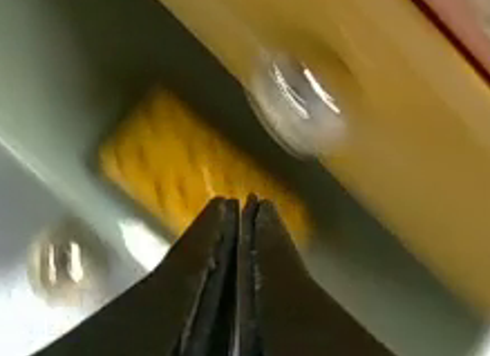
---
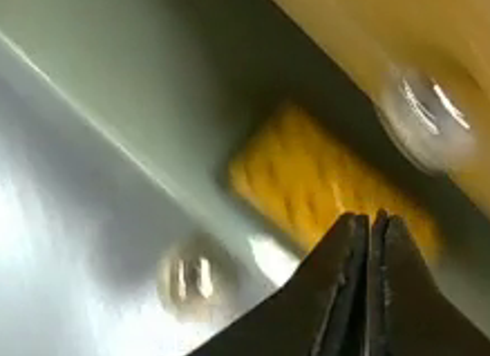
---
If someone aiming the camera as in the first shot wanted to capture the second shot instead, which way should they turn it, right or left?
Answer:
Left.
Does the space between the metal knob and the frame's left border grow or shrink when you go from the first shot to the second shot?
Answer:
Grow.
